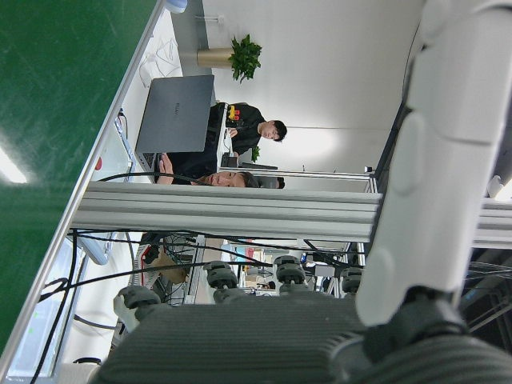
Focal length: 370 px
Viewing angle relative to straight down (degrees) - 88°
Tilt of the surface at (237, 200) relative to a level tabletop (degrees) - 89°
